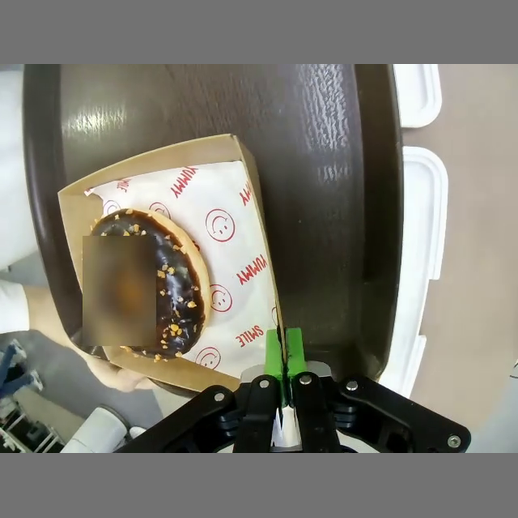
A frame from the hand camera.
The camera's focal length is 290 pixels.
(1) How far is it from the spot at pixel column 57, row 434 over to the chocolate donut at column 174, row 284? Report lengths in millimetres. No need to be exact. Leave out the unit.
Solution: 5237
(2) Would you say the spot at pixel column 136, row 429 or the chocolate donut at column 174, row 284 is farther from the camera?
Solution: spot at pixel column 136, row 429
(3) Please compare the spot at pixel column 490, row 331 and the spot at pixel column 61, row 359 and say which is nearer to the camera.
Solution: spot at pixel column 490, row 331
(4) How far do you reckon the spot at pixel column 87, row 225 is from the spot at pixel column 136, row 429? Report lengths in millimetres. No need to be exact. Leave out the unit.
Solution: 2881
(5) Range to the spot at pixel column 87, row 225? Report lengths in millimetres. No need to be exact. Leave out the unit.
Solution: 175
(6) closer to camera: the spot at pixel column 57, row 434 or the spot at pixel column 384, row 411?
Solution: spot at pixel column 384, row 411
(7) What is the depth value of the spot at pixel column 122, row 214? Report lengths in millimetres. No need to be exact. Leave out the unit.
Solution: 147
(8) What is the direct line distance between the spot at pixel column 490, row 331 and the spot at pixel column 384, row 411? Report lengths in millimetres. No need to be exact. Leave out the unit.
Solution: 480
